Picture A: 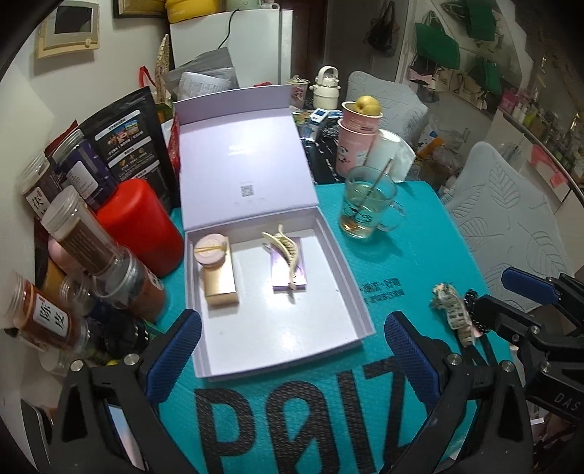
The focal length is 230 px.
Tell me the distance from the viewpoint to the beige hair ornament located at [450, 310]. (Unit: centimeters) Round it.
28

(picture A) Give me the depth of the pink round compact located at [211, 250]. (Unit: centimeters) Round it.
31

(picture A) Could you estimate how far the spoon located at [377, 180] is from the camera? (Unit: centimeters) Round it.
35

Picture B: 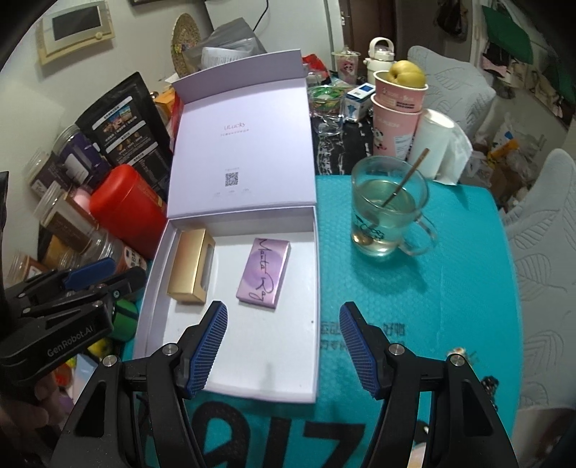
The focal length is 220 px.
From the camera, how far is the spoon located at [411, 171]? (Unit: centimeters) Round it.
21

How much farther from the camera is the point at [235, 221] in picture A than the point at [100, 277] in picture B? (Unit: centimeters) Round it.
19

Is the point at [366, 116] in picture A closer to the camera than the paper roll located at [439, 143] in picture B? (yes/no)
No.

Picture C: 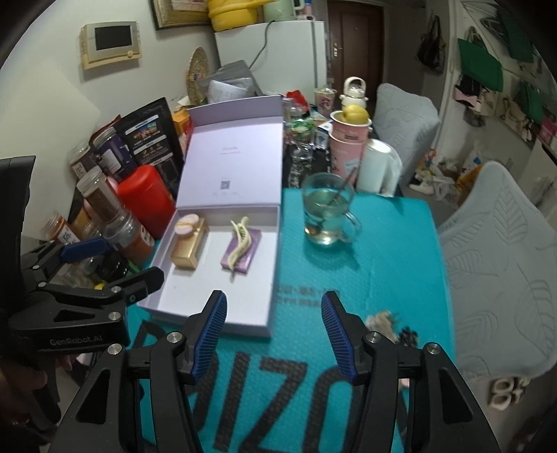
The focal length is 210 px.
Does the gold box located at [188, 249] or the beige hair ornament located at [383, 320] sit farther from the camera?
gold box

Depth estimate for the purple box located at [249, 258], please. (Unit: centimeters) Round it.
37

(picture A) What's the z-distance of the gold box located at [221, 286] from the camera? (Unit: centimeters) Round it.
29

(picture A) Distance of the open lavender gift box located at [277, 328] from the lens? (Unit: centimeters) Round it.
30

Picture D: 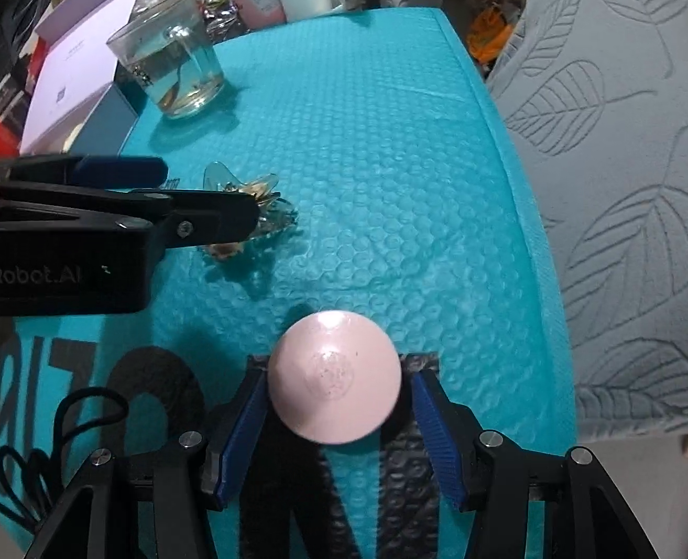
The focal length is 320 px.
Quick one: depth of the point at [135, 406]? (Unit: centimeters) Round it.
14

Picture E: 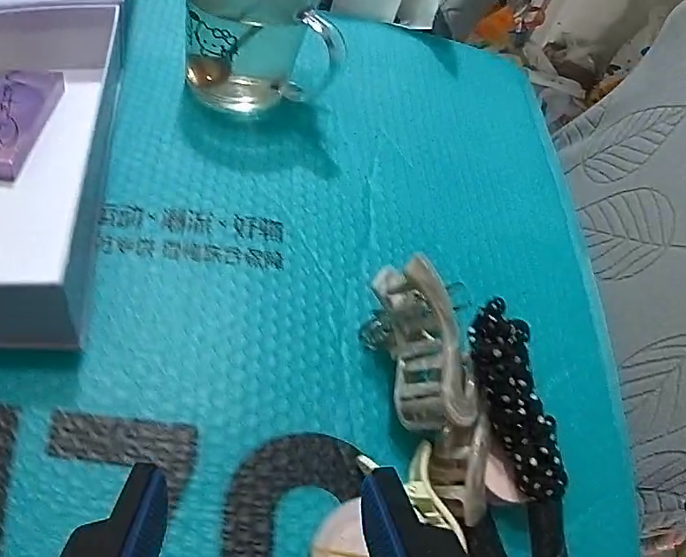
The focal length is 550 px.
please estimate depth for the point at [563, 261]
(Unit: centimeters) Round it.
36

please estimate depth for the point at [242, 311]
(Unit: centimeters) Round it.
27

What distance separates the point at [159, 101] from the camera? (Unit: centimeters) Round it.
34

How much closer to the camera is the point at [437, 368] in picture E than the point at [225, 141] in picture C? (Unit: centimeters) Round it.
20

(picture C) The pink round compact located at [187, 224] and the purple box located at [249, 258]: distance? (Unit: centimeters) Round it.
14

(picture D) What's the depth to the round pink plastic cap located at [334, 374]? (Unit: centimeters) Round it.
11

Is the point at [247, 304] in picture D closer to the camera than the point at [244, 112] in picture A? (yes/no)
Yes.

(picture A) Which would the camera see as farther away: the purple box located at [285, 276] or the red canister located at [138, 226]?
purple box

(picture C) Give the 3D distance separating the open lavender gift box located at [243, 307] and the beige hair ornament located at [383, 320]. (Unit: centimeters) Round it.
21

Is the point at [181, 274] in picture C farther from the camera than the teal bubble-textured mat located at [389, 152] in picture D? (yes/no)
Yes.

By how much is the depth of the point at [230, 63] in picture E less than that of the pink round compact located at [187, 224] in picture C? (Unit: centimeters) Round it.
8

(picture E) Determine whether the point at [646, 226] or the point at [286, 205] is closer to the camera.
point at [286, 205]

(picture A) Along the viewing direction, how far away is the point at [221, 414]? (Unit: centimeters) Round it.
22

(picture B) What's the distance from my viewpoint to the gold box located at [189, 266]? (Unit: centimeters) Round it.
27

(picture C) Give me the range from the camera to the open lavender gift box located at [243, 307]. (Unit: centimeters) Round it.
33

